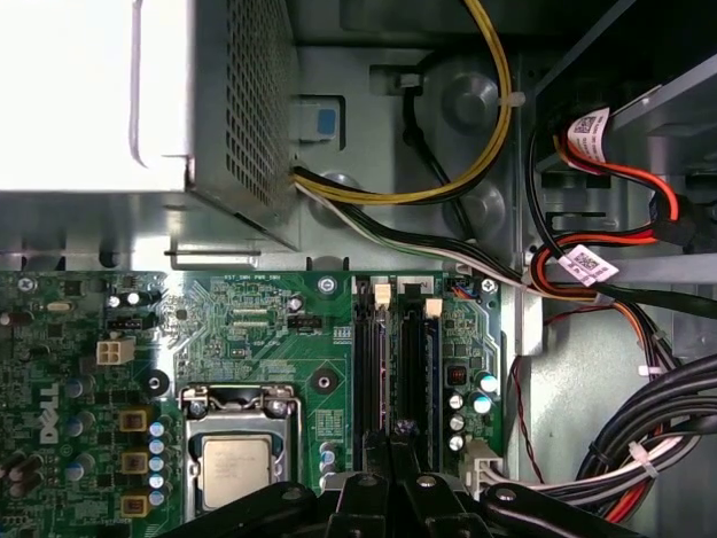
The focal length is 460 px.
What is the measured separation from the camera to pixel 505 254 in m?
0.216

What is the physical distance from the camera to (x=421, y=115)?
0.219 metres

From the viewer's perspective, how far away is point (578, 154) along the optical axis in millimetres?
158

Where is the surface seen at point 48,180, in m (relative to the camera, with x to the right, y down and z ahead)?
(-0.043, -0.012, 0.063)

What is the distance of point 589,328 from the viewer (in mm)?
225

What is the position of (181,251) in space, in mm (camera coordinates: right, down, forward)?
(-80, -8, 206)

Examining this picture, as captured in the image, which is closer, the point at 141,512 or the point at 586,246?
the point at 586,246

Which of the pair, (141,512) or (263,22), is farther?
(141,512)

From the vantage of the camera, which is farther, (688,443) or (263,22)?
(688,443)

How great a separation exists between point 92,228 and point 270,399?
114 mm

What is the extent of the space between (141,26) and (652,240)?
0.149 meters

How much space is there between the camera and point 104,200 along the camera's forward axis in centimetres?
6.9

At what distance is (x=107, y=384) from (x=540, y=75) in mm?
245

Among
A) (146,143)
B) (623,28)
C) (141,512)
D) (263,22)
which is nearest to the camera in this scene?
(146,143)

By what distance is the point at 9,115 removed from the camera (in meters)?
0.063

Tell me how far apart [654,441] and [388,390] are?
10.0 cm

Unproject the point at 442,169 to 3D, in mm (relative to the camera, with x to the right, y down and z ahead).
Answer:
(40, -47, 216)

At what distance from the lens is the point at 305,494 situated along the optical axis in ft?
0.353

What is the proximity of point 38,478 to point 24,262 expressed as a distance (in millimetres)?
97

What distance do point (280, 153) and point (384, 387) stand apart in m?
0.108

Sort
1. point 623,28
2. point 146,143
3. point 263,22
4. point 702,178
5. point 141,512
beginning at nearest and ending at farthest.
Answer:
1. point 146,143
2. point 263,22
3. point 623,28
4. point 141,512
5. point 702,178

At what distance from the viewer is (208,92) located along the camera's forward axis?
7.2 cm

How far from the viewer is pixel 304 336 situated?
204 mm
